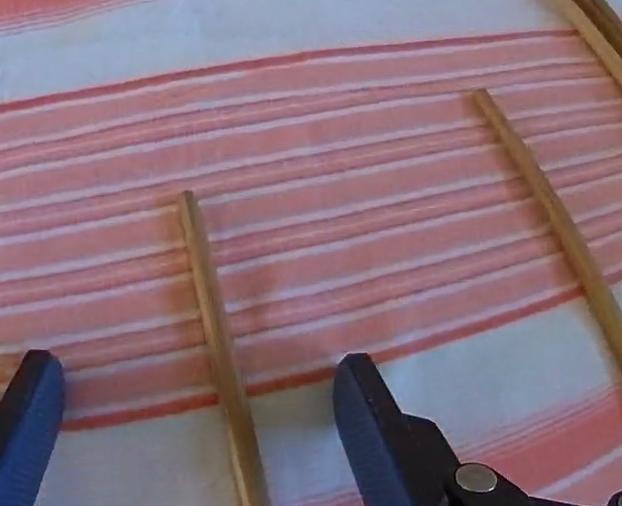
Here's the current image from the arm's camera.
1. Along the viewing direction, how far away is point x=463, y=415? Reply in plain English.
From where the picture was taken, point x=463, y=415 is about 132 mm away.
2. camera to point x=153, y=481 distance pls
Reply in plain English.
The photo places point x=153, y=481 at a depth of 113 mm.
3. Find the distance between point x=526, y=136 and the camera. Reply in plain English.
The z-distance from the camera to point x=526, y=136 is 159 mm.
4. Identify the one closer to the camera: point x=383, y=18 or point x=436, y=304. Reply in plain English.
Of the two, point x=383, y=18 and point x=436, y=304, the one nearest the camera is point x=436, y=304.
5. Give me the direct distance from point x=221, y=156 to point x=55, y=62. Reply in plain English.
Measured point to point, point x=221, y=156 and point x=55, y=62 are 52 mm apart.
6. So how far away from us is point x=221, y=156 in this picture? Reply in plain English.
Point x=221, y=156 appears at a camera distance of 137 mm.
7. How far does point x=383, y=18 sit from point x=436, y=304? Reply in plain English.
Taking depth into account, point x=436, y=304 and point x=383, y=18 are 84 mm apart.
